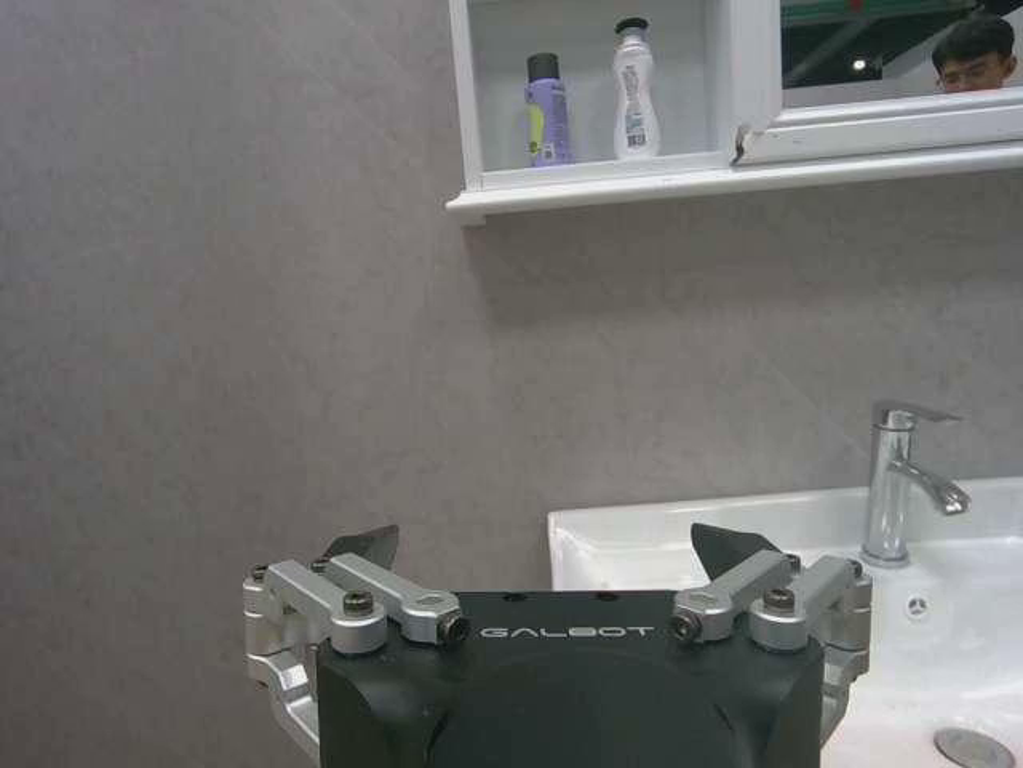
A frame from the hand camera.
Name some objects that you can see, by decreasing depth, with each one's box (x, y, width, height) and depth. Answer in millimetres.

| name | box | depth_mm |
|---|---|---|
| silver faucet | [862, 400, 108, 166] | 698 |
| metal sink drain | [905, 595, 25, 26] | 682 |
| white ceramic sink | [548, 478, 475, 290] | 676 |
| white bottle | [614, 18, 46, 142] | 662 |
| purple spray can | [526, 53, 46, 113] | 661 |
| white wall cabinet | [448, 0, 575, 224] | 651 |
| mirror | [782, 0, 241, 107] | 638 |

